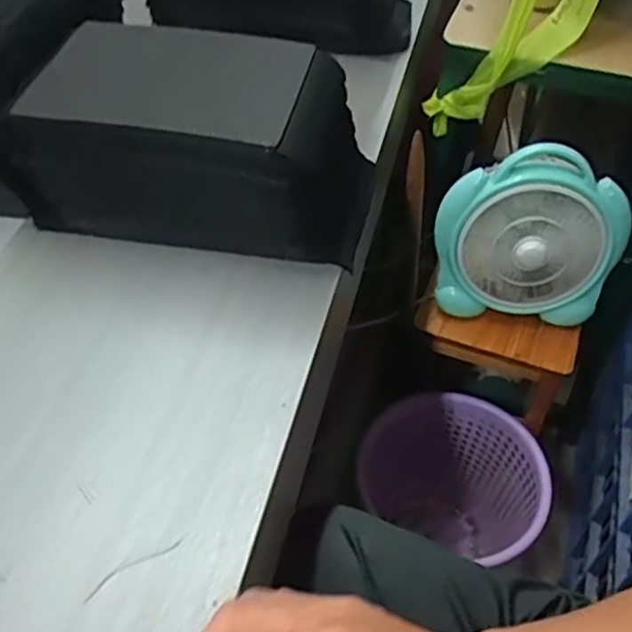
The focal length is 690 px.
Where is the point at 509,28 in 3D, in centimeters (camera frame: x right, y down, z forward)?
(22.6, -33.6, 81.5)

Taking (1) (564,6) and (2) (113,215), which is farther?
(1) (564,6)

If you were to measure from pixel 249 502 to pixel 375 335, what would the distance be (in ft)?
2.549

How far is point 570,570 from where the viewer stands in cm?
114.0

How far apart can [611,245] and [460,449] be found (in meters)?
0.420

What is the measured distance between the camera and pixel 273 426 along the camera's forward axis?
0.506 meters

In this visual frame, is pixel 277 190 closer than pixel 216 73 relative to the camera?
Yes

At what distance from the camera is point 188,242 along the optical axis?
0.614 m

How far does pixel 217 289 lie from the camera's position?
0.593 meters

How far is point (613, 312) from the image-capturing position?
4.670 feet

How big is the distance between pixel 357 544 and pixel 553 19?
67.2 centimetres

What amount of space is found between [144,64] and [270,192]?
20.0 centimetres

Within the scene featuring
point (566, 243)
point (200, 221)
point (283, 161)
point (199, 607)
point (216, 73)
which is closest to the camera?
point (199, 607)

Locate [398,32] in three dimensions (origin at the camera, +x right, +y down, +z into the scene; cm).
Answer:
(10.5, -35.8, 88.2)

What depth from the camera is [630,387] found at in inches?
40.91

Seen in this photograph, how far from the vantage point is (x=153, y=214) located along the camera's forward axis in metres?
0.590

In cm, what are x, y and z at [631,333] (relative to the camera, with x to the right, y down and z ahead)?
(50.7, 2.9, 110.7)

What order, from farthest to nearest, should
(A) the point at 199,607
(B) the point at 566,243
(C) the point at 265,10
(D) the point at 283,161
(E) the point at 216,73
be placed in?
1. (B) the point at 566,243
2. (C) the point at 265,10
3. (E) the point at 216,73
4. (D) the point at 283,161
5. (A) the point at 199,607

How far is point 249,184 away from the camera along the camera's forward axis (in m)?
0.550

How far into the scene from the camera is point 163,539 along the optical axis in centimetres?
44.9

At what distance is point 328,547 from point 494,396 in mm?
807

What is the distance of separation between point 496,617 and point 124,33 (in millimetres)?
576
